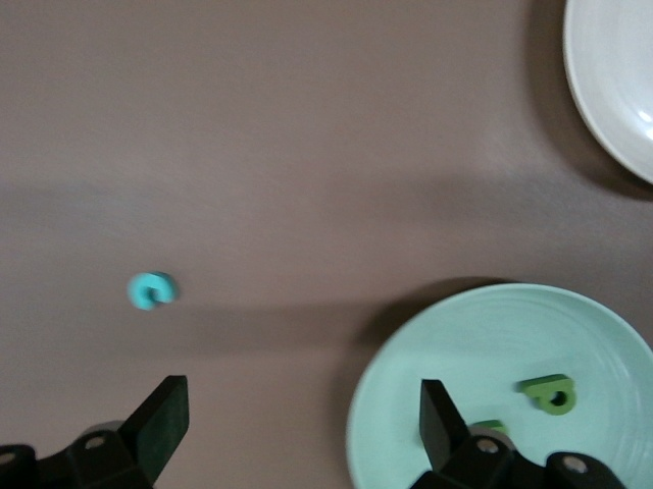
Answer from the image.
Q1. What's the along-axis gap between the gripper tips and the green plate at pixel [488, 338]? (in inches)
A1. 3.5

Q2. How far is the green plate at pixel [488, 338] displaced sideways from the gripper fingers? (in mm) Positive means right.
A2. 112

